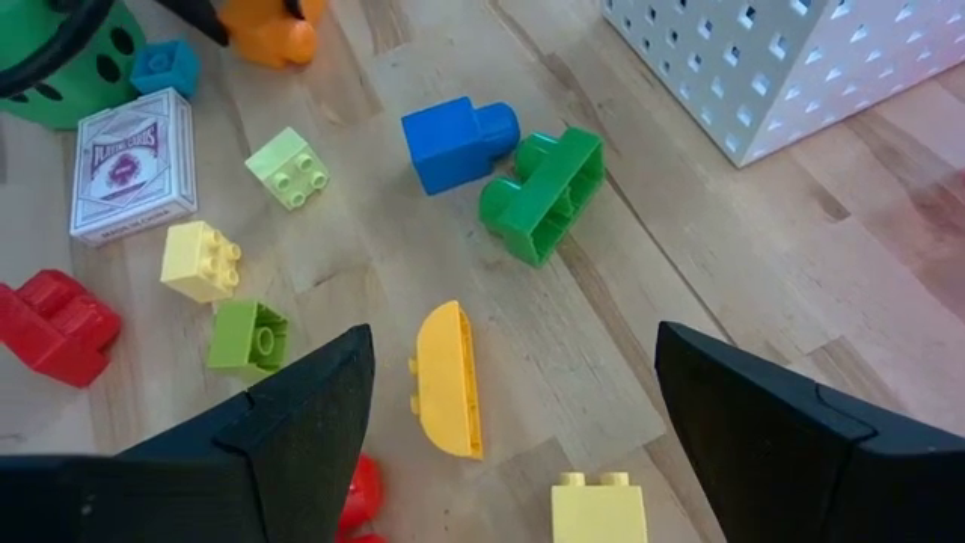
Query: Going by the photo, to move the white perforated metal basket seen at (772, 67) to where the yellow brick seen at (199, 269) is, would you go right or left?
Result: Left
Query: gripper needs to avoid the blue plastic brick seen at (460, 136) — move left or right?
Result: Right
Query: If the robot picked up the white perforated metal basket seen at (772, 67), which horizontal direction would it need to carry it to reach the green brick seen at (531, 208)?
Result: Left
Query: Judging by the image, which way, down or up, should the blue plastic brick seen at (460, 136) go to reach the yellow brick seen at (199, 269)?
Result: Down
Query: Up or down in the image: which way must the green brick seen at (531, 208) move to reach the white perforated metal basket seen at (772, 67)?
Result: Up
